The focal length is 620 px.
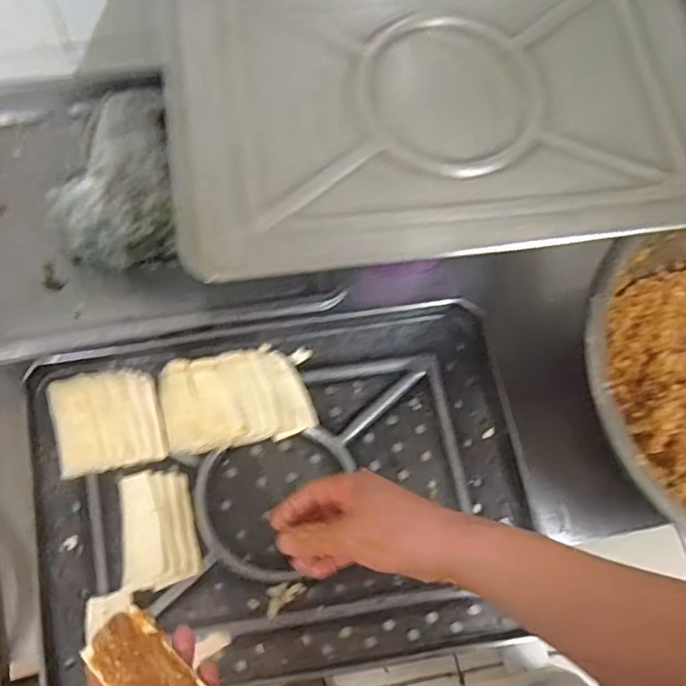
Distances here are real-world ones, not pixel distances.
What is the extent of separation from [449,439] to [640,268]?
306 mm

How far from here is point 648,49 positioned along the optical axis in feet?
2.516

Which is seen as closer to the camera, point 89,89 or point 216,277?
point 216,277

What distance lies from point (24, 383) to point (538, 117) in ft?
2.098

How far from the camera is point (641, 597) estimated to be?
15.81 inches

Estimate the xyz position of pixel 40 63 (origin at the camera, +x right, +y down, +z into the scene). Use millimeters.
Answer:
(-379, -340, 805)

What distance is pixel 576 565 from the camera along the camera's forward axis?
1.372 feet

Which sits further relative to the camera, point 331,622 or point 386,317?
point 386,317

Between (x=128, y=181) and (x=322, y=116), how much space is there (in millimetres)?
224

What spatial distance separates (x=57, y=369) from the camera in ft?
2.403

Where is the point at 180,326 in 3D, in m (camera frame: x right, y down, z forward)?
(-0.197, -0.017, 0.745)

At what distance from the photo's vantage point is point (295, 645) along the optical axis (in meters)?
0.656

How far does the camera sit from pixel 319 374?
787 millimetres

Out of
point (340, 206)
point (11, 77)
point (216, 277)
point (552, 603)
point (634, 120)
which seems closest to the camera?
point (552, 603)

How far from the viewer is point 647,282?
81.3 centimetres

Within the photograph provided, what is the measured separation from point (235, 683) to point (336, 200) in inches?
20.59

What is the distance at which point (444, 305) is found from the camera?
32.88 inches

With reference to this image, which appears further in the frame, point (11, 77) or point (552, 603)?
point (11, 77)

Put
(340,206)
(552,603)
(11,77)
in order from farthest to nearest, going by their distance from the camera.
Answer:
1. (11,77)
2. (340,206)
3. (552,603)

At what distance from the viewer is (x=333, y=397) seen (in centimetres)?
77.8

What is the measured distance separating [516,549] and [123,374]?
500 mm

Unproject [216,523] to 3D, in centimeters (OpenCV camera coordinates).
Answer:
(-15.1, 21.5, 70.3)

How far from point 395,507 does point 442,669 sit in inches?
42.30
